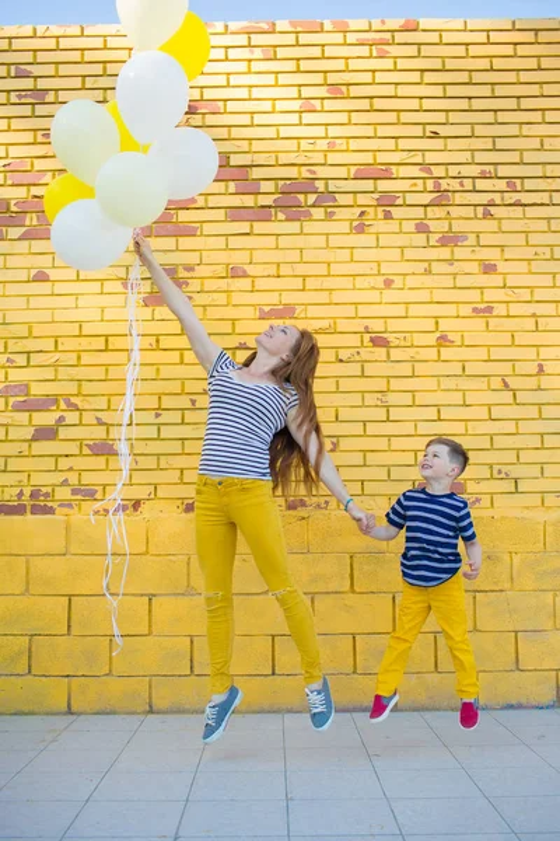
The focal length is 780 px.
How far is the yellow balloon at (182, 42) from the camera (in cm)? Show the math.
Edges: (188, 11), (191, 81)
Physical size ≈ 28.4 cm
Size in pixels = √((191 - 188)² + (81 - 11)²) = 70 px
Depth = focal length × physical size / size in pixels = 780 × 28.4 / 70 = 316.5 cm
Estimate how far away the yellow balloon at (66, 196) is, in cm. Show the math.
Edges: (45, 215), (92, 187)
Physical size ≈ 21.9 cm
Size in pixels = √((92 - 45)² + (215 - 187)²) = 55 px
Depth = focal length × physical size / size in pixels = 780 × 21.9 / 55 = 310.6 cm
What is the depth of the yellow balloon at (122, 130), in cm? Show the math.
Edges: (107, 103), (135, 151)
Physical size ≈ 22.2 cm
Size in pixels = √((135 - 107)² + (151 - 103)²) = 56 px
Depth = focal length × physical size / size in pixels = 780 × 22.2 / 56 = 309.2 cm
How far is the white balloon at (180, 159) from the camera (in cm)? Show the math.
Edges: (173, 128), (201, 193)
Physical size ≈ 27.1 cm
Size in pixels = √((201 - 173)² + (193 - 128)²) = 71 px
Depth = focal length × physical size / size in pixels = 780 × 27.1 / 71 = 297.7 cm
